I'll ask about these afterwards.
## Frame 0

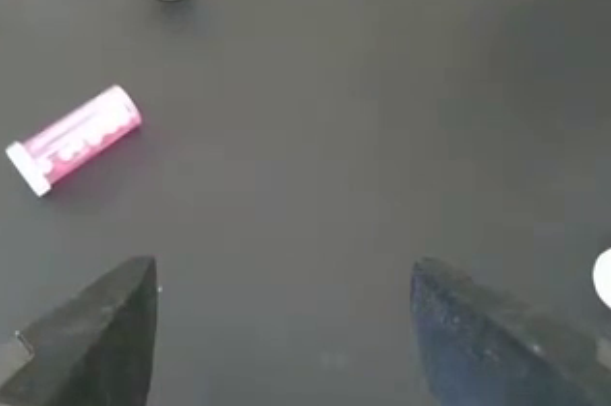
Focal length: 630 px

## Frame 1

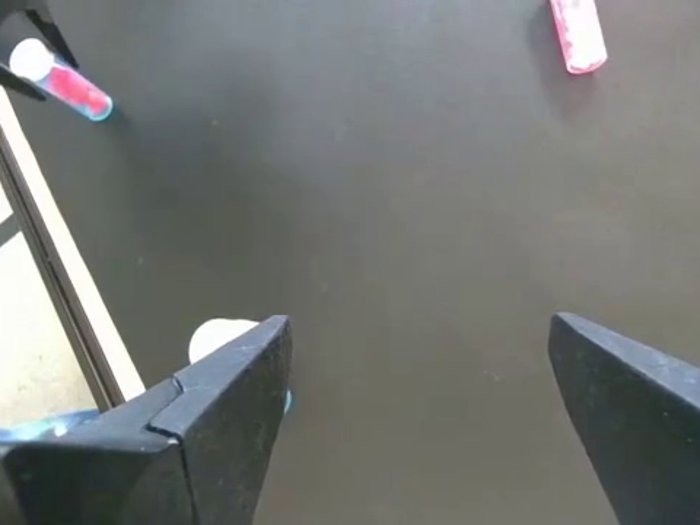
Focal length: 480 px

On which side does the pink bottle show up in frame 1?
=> right
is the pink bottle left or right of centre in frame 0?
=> left
